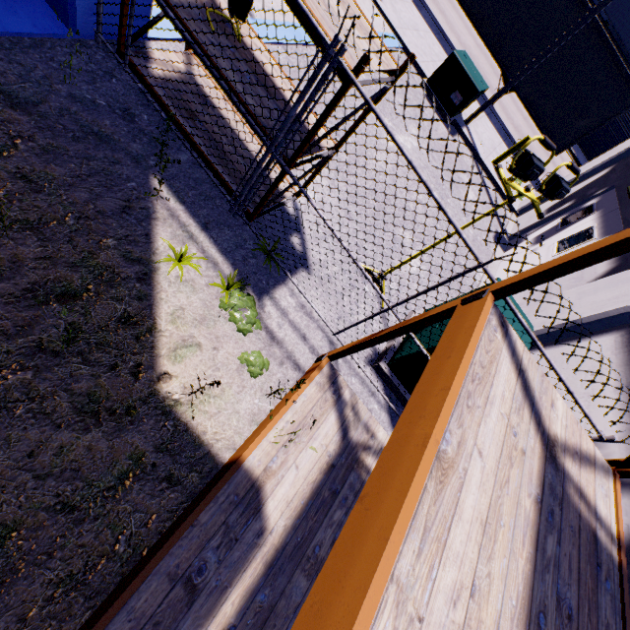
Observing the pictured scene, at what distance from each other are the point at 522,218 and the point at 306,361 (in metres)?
10.0

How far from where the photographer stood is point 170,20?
3.22 m

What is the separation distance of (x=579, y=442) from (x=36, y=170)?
513cm

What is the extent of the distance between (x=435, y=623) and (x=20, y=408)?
9.57ft

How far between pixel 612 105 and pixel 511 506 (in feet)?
53.9

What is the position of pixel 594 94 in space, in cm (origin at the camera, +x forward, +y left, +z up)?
(1162, -1029, 811)

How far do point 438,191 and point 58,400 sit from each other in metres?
8.36

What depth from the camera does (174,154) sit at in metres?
3.86

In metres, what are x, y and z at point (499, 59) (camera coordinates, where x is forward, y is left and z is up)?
(12.49, -7.32, 10.13)

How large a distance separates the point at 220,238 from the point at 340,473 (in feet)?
9.95

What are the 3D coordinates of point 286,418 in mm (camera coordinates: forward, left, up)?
(3279, 292, -1081)

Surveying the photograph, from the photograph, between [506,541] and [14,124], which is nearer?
[506,541]

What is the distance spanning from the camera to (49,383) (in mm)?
2479

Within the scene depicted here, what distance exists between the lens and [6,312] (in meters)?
2.47

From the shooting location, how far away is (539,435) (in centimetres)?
204

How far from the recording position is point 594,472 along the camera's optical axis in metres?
2.30

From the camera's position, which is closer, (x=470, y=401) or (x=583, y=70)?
(x=470, y=401)

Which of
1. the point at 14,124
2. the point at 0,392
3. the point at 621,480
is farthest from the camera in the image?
the point at 14,124

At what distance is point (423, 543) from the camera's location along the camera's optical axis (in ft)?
4.02

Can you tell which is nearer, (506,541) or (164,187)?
(506,541)

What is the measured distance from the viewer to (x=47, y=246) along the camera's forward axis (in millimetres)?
2781

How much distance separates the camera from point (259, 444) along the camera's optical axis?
3.03 metres

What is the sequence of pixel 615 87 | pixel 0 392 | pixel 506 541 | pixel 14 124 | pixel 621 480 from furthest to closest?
pixel 615 87
pixel 14 124
pixel 621 480
pixel 0 392
pixel 506 541
